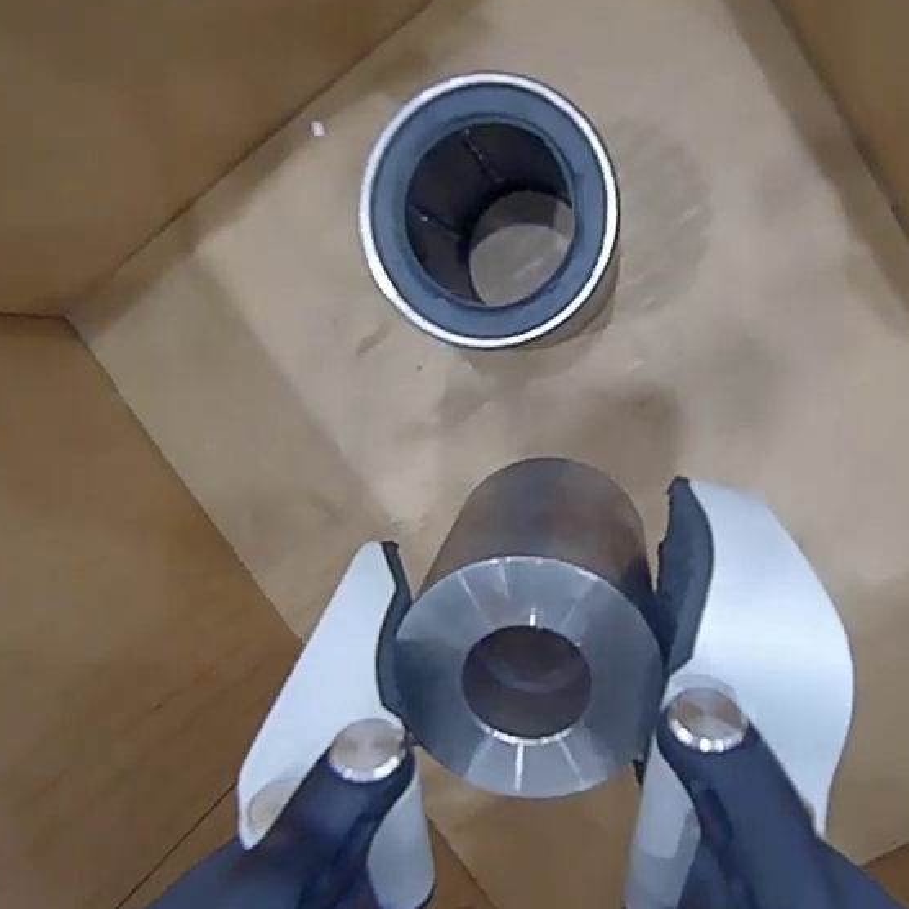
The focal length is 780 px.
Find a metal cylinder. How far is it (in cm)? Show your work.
Location: (527, 669)
Opposite edges: (398, 648), (649, 612)
Size in pixels = sqrt((649 - 398)^2 + (648 - 612)^2) = 254 px
True size: about 3.2 cm
Distance from the camera = focal length * true size / size in pixels = 780 * 3.2 / 254 = 9.8 cm
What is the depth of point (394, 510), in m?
0.240
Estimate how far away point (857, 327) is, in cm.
21.1
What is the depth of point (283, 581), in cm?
24.9
